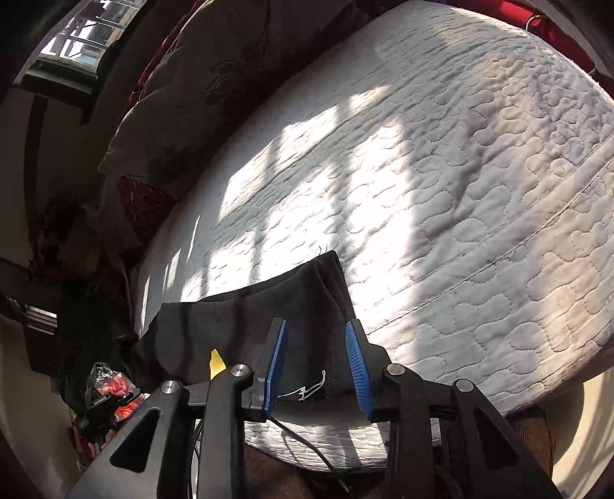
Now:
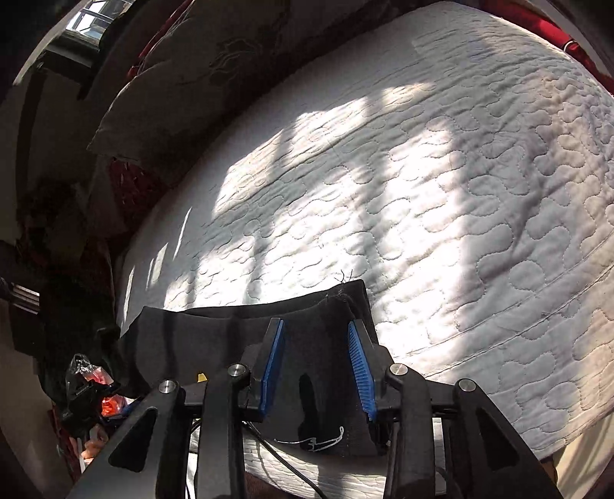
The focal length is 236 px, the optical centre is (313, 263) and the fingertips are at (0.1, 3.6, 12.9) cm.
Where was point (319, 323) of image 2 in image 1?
[304, 290]
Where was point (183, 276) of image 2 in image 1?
[196, 273]
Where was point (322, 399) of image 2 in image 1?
[307, 353]
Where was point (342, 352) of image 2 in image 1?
[322, 312]
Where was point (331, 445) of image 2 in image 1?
[316, 389]
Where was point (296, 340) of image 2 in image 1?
[286, 308]
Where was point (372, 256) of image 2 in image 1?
[342, 232]
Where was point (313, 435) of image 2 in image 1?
[303, 385]
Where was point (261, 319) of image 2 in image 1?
[260, 294]
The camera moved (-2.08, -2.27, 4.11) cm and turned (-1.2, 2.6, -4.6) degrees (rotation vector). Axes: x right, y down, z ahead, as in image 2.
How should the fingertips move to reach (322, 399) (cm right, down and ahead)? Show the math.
In image 1: (307, 353)
Lens distortion: too large to triangulate
Estimated depth ≈ 12.6 cm
Right of the camera ≈ 0.6 cm
Down from the camera ≈ 8.3 cm
From the fingertips = (right, down, depth) - fingertips = (0.6, 8.3, 12.6) - (0.1, 3.6, 12.9) = (0.5, 4.7, -0.3) cm
Between the fingers? no
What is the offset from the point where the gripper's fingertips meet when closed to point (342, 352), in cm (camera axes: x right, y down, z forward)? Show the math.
In image 1: (322, 312)
Lens distortion: too large to triangulate
Estimated depth ≈ 12.8 cm
Right of the camera ≈ 1.7 cm
Down from the camera ≈ 5.1 cm
From the fingertips = (right, down, depth) - fingertips = (1.7, 5.1, 12.8) - (0.1, 3.6, 12.9) = (1.6, 1.5, -0.1) cm
Between the fingers? maybe
